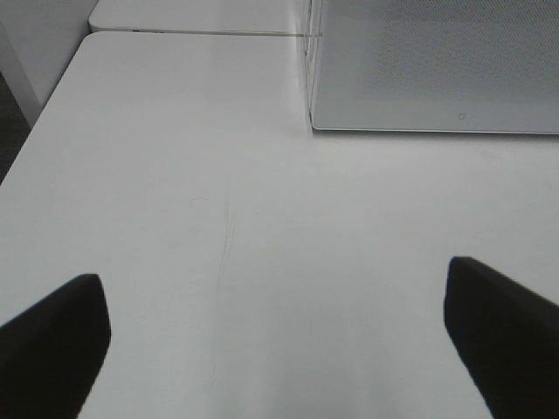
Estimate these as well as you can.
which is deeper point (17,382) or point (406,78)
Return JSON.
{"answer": "point (406,78)"}
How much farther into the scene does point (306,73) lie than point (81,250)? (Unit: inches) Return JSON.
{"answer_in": 7.1}
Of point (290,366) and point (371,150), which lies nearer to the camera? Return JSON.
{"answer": "point (290,366)"}
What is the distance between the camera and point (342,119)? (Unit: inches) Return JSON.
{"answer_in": 20.1}
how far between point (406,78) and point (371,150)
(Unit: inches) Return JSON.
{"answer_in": 3.6}
